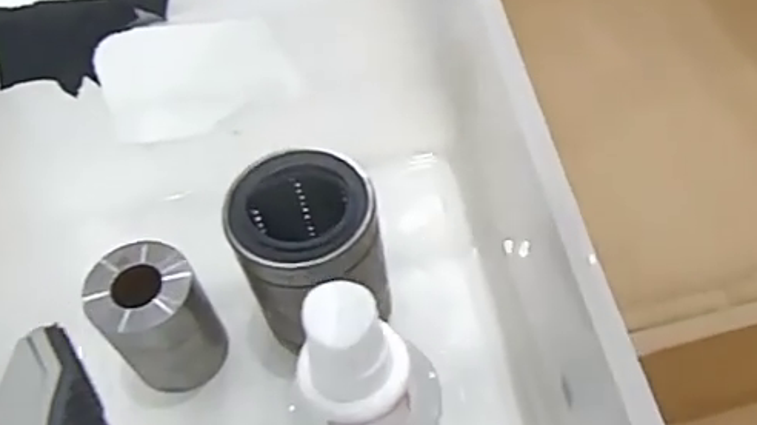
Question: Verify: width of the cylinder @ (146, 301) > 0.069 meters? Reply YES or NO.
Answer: NO

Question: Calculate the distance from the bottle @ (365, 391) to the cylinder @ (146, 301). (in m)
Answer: It's about 0.144 meters.

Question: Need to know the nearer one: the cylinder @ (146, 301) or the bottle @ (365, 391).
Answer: the bottle

